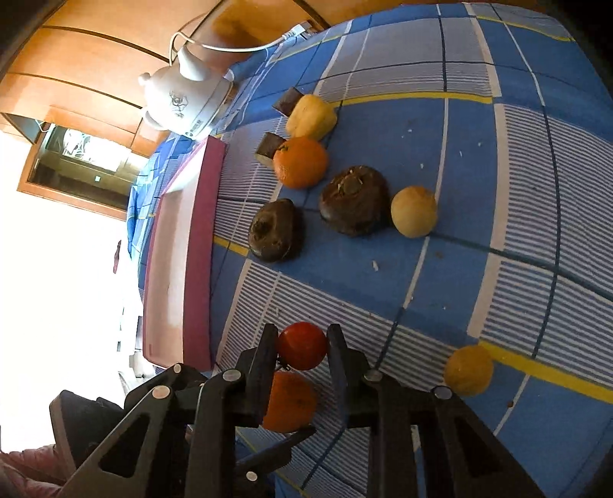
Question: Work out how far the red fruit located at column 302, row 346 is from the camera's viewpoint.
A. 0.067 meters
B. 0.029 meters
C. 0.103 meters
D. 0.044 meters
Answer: C. 0.103 meters

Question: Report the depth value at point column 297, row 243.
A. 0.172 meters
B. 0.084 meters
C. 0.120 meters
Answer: A. 0.172 meters

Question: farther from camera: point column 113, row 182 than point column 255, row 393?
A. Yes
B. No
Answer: A. Yes

